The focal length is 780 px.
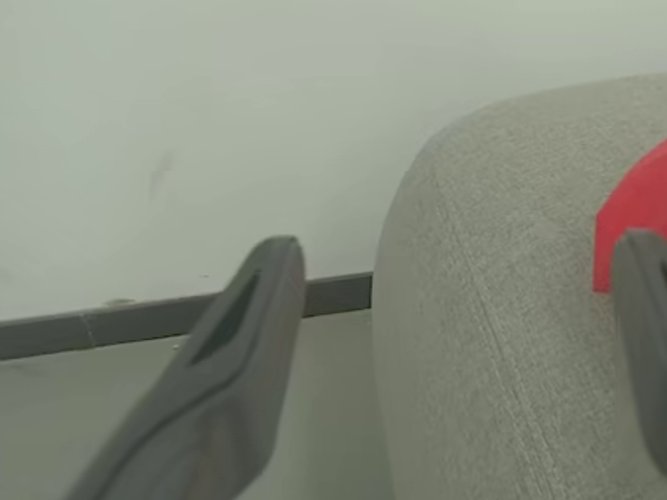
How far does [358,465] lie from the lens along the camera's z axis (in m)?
0.713

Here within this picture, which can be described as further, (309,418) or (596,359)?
(309,418)

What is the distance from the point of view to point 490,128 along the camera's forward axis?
45.2cm

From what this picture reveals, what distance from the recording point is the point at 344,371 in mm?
818

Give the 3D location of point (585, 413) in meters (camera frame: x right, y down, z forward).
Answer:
(0.091, 0.059, 0.270)

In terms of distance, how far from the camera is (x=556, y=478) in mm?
260

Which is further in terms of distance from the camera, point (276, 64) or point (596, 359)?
point (276, 64)

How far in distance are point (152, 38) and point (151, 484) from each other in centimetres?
68.0

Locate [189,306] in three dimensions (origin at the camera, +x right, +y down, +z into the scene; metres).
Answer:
(-0.155, 0.061, 0.866)

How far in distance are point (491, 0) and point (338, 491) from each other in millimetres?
467

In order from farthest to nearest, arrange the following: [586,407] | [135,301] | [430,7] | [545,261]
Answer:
1. [135,301]
2. [430,7]
3. [545,261]
4. [586,407]

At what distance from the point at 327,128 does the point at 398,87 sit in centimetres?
8.0

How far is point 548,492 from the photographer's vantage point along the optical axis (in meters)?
0.259

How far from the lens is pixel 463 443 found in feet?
1.041

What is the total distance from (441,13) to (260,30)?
6.42 inches

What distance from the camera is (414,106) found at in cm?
76.4

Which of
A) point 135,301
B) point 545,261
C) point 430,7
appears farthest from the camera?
point 135,301

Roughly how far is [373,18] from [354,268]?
0.278 metres

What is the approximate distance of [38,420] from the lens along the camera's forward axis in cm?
80.1

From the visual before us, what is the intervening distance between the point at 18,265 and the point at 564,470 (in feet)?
2.287

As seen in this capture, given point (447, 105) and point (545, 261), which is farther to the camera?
point (447, 105)

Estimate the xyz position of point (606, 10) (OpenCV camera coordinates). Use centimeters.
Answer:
(25.6, -22.6, 72.0)

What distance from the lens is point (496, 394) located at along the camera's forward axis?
0.307 meters
